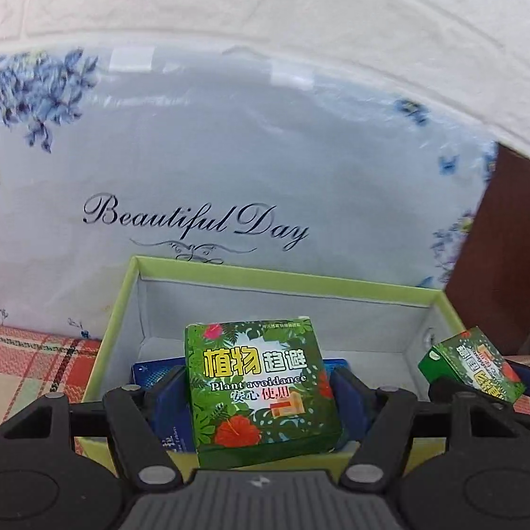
Query: To centre the lime green box at pixel (381, 326) in the photo, should the camera be panned left or right?
A. right
B. left
Result: A. right
Query: Which way should the camera turn, right or left, for the lime green box at pixel (381, 326) to leave the frame before whatever is at the centre of the current view does?
A. right
B. left
Result: B. left
